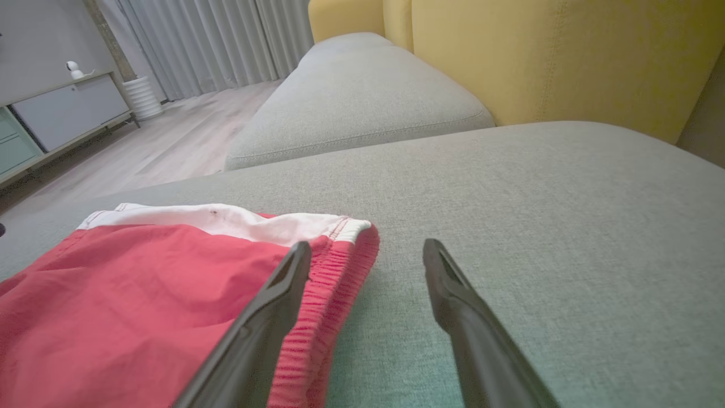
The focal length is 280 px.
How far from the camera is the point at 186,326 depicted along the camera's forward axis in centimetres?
15.5

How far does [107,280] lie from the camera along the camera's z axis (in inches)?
7.74

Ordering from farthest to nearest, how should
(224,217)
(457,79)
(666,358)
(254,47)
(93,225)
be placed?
(254,47)
(457,79)
(93,225)
(224,217)
(666,358)

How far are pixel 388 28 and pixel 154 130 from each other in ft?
6.748

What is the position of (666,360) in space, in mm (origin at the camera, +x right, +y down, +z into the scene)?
(138, 61, 118)

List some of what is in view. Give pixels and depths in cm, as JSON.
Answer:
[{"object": "low cabinet", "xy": [56, 113], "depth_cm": 176.9}]

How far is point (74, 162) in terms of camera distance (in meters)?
1.969

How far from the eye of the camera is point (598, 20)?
0.361 meters

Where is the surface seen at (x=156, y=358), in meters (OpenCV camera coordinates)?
(-0.095, 0.061, 0.125)

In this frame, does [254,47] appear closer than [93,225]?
No

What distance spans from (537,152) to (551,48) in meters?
0.249

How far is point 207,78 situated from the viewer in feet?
10.788

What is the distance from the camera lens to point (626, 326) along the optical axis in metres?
0.132

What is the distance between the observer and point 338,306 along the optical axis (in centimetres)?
13.7

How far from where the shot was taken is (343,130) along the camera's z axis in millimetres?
518

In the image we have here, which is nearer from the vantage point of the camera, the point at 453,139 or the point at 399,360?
the point at 399,360

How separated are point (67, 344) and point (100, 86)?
3.008 meters

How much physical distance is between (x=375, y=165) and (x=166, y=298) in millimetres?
218
